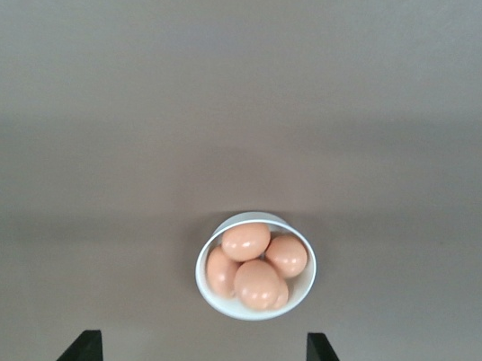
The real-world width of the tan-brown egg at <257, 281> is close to 0.04 m.
